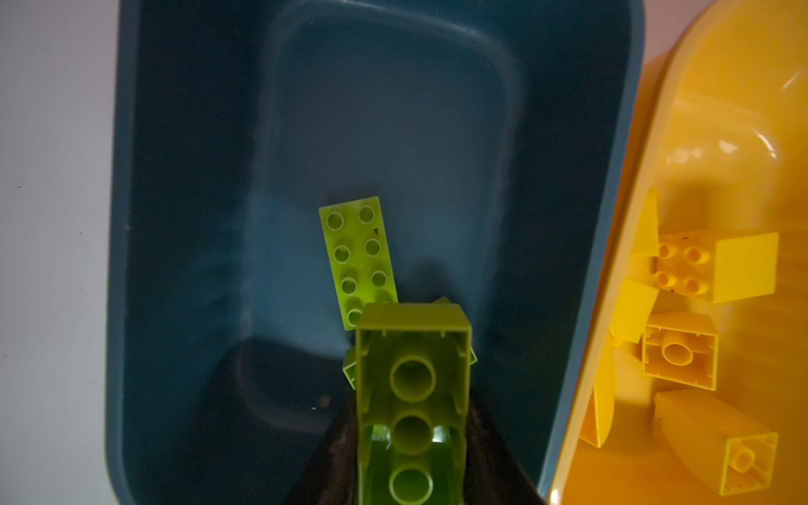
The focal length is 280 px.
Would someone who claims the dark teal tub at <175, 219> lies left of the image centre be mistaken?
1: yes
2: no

2

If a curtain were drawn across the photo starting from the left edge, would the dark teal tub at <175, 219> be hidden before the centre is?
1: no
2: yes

2

